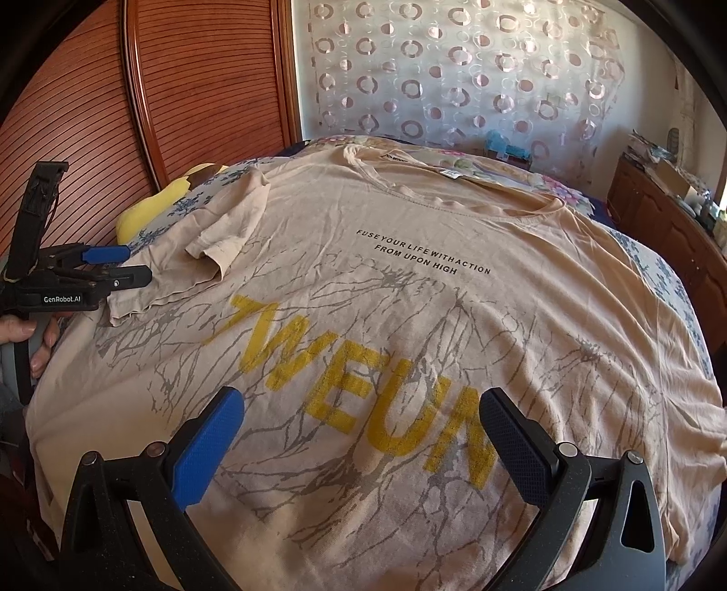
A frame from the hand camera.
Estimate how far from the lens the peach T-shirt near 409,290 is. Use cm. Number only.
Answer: 17
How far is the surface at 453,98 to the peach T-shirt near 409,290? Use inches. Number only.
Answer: 75
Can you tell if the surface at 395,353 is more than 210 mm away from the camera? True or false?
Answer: false
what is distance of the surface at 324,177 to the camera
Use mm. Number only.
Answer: 299
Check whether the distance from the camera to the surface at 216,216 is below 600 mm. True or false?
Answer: true
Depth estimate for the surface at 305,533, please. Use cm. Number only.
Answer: 9
